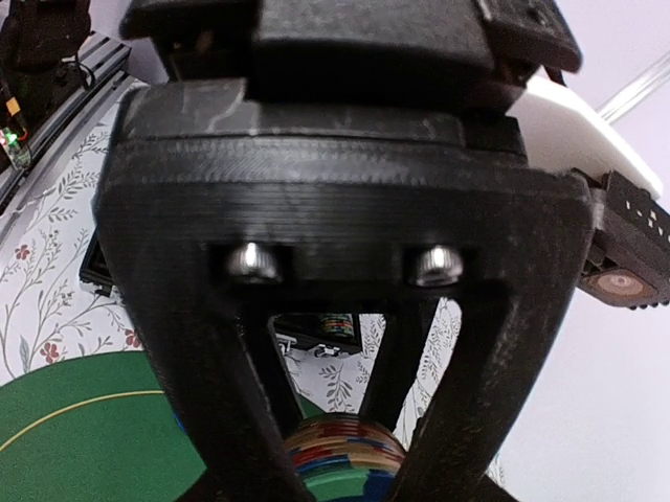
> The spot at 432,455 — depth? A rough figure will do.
I'd say 5 centimeters.
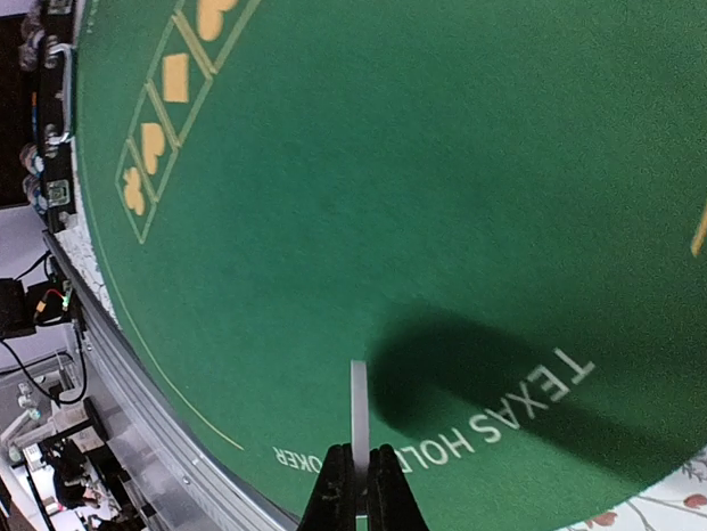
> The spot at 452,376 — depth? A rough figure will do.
I'd say 11 centimeters.
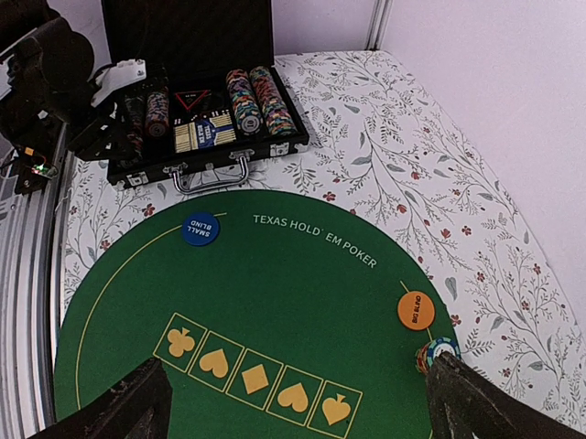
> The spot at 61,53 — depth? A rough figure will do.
I'd say 19 centimeters.
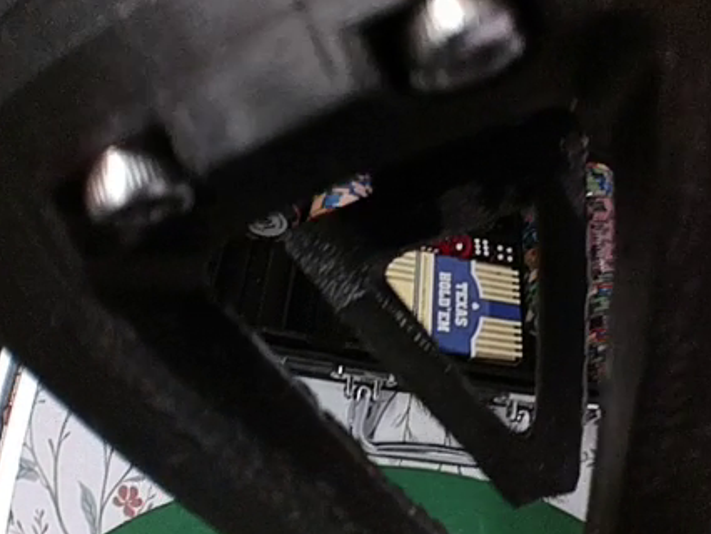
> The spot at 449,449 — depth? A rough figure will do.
I'd say 31 centimeters.
